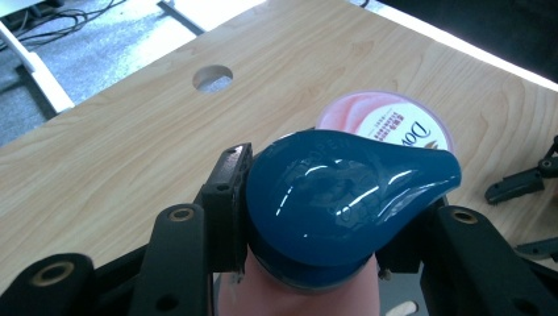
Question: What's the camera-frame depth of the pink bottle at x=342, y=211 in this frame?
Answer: I'd estimate 6.9 centimeters.

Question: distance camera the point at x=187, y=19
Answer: Depth: 157.2 centimeters.

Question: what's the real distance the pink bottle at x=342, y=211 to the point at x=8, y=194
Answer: I'd say 34.1 centimeters.

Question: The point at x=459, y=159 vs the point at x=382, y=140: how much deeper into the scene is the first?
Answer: By about 7.3 centimeters.

